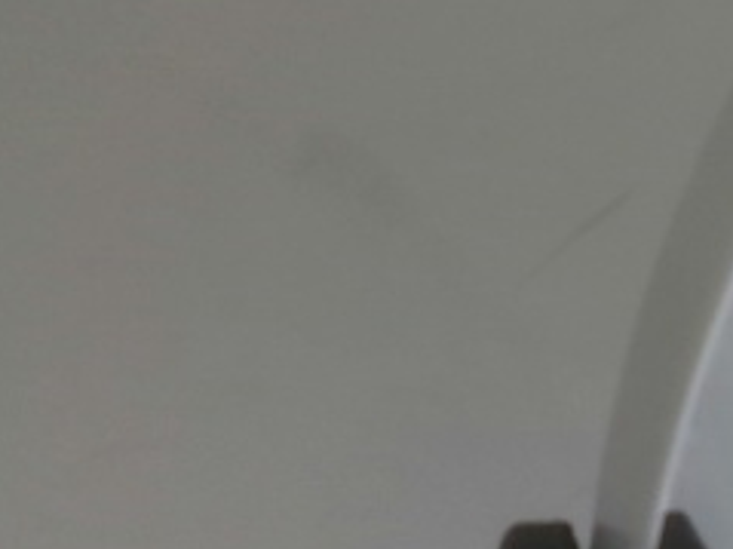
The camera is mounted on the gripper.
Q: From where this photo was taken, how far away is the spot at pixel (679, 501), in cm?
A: about 13 cm
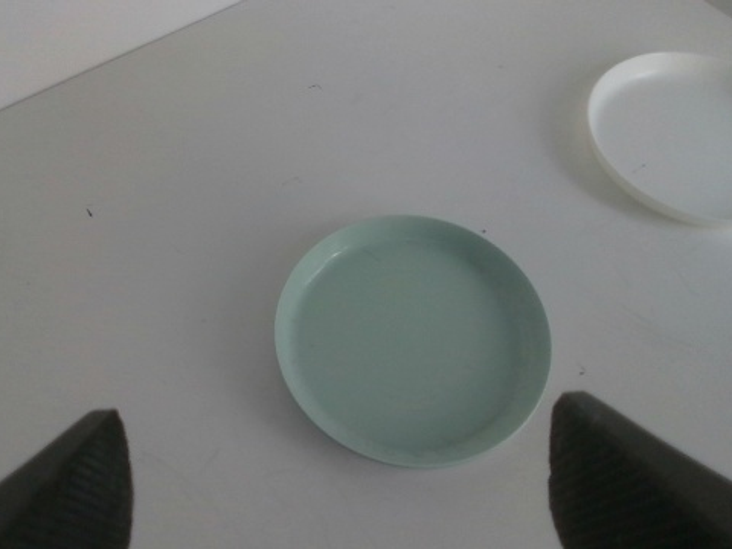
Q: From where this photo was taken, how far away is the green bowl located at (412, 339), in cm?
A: about 51 cm
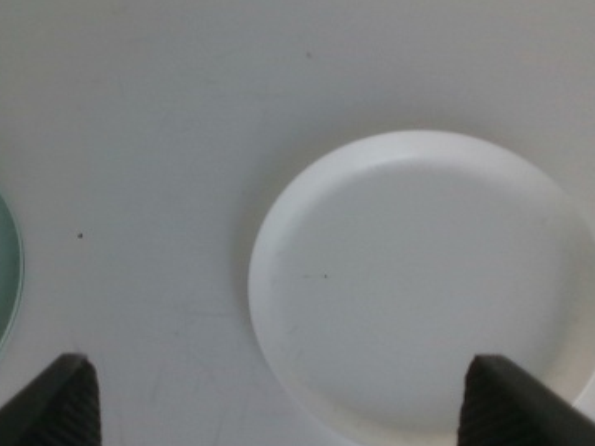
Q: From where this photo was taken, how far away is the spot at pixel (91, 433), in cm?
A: about 12 cm
